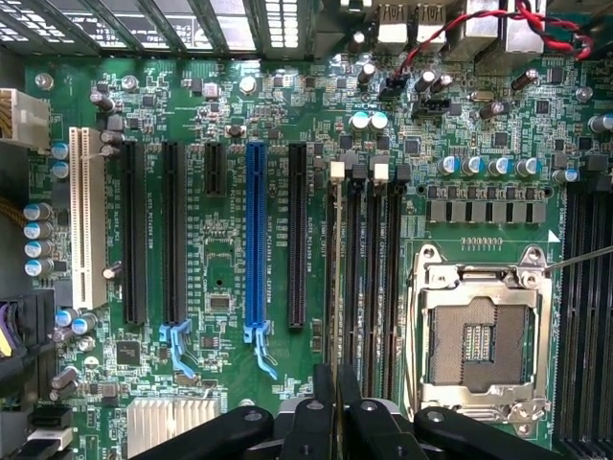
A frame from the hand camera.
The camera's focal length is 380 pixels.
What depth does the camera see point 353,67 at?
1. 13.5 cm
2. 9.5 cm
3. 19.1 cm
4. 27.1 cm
3
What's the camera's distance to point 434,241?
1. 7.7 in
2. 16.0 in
1
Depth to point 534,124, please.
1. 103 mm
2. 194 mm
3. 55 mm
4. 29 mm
2
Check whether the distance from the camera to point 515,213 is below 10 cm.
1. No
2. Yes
1
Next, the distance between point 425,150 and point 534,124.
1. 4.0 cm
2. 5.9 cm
2
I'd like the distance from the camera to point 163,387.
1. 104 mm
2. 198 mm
2
